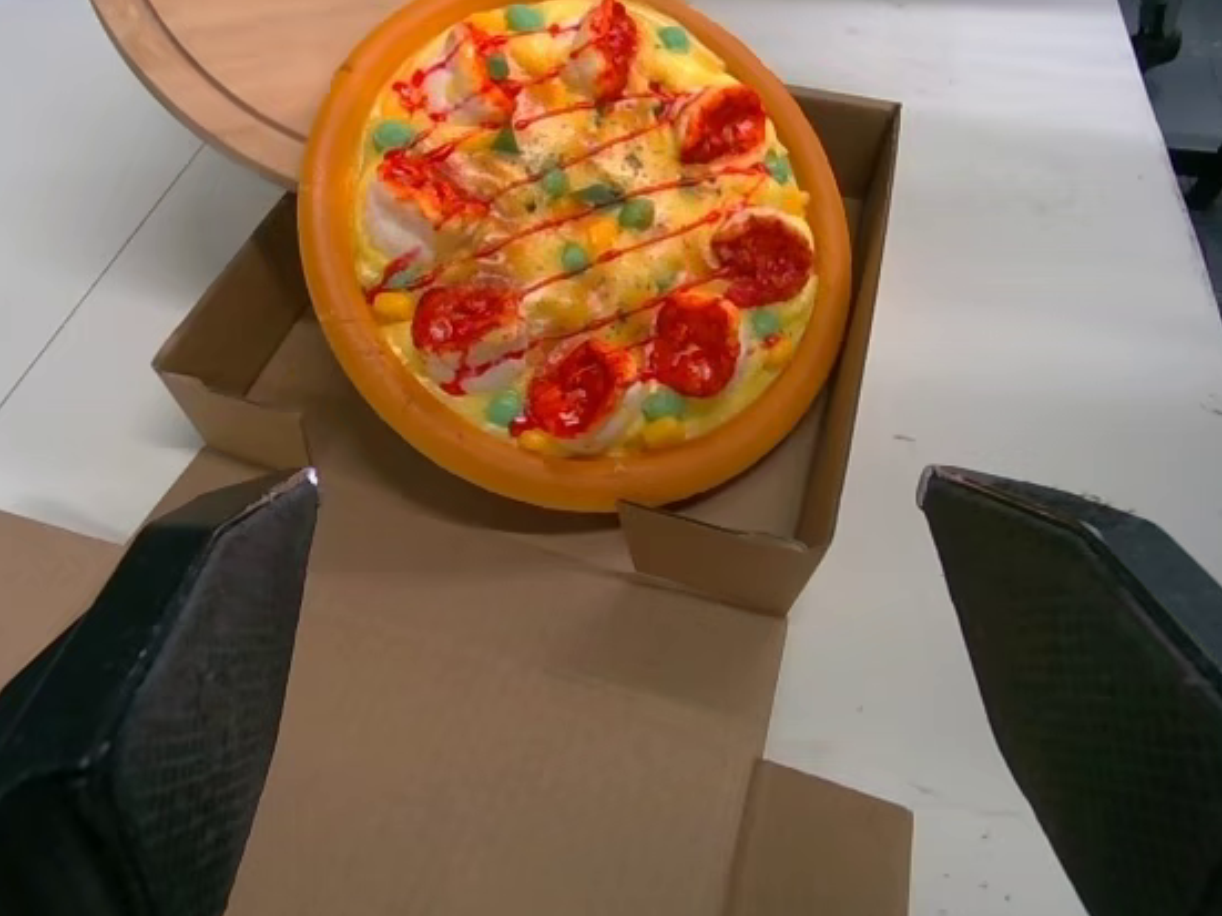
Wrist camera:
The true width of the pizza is 139mm.
